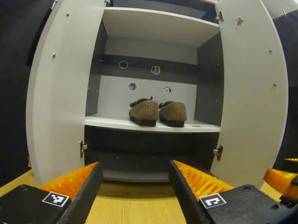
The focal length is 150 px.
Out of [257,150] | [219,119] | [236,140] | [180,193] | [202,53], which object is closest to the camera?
[180,193]

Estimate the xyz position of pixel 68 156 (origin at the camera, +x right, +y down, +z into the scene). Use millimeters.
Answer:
(-192, 127, 306)

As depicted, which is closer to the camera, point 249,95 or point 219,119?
point 249,95

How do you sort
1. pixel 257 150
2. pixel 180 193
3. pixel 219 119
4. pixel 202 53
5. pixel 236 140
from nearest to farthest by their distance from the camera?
1. pixel 180 193
2. pixel 257 150
3. pixel 236 140
4. pixel 219 119
5. pixel 202 53

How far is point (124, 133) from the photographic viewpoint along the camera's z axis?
2.271 feet

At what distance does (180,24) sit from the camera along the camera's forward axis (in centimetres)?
46.9

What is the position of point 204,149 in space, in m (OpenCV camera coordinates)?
(0.229, 0.178, 0.565)

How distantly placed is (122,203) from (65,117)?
0.402m

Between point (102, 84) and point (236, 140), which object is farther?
point (102, 84)

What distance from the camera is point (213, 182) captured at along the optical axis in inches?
3.93

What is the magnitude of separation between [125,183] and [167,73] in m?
0.614

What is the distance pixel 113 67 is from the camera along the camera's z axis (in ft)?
2.133

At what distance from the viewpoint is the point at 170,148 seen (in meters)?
0.743

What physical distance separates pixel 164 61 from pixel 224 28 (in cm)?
34.5

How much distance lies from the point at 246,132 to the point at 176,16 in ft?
1.605

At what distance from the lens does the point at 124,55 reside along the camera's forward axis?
64.8 centimetres

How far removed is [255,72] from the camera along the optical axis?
0.303 metres

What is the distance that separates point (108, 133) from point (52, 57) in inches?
21.16

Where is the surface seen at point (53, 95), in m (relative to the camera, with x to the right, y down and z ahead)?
(-0.169, -0.030, 0.222)

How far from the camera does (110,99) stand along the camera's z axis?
67.6cm

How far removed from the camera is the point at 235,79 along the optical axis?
39.5 centimetres

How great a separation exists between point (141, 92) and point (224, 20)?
52.0cm
